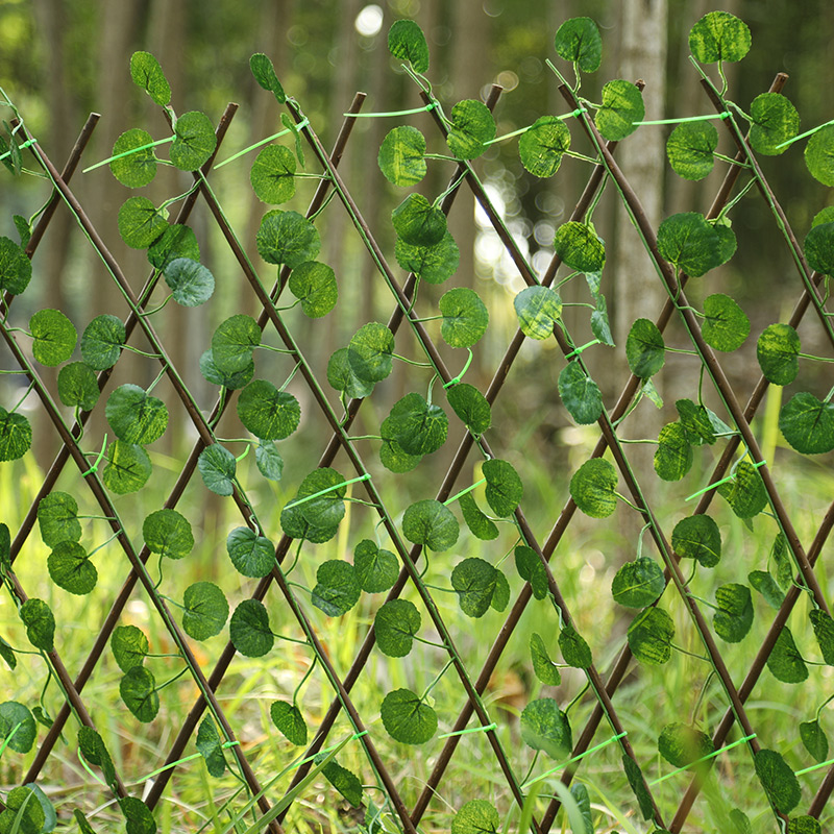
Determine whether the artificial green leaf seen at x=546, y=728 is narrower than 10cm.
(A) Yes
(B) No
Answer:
A
